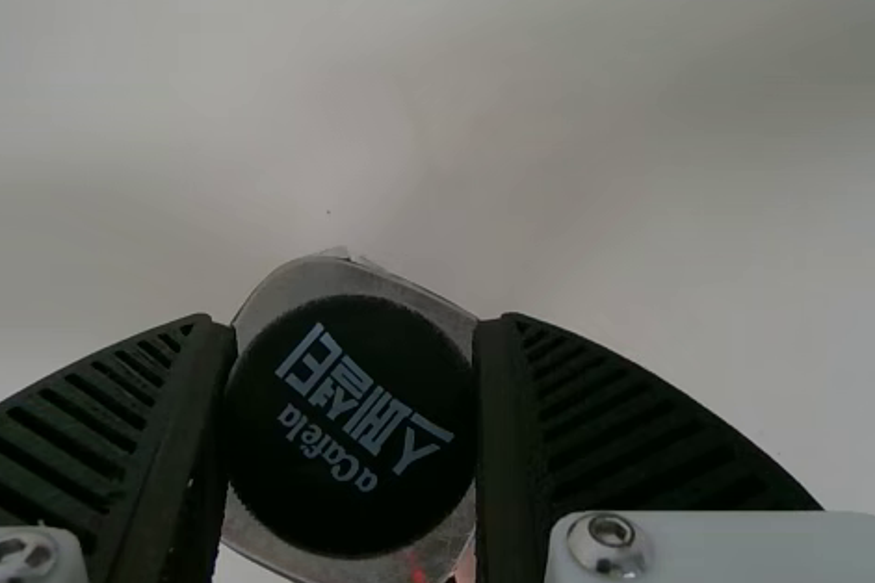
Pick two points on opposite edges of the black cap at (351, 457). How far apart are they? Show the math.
Actual size: about 3.9 cm
Edges: (351, 296), (351, 556)
Size in the image = 556 - 296 = 260 px
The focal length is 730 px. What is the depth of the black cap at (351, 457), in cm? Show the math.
Depth = focal length * actual size / size in the image = 730 * 3.9 / 260 = 10.9 cm
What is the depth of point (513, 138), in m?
0.294
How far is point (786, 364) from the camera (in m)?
0.283
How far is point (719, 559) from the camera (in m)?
0.067
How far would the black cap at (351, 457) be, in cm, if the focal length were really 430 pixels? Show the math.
Depth = focal length * actual size / size in the image = 430 * 3.9 / 260 = 6.5 cm
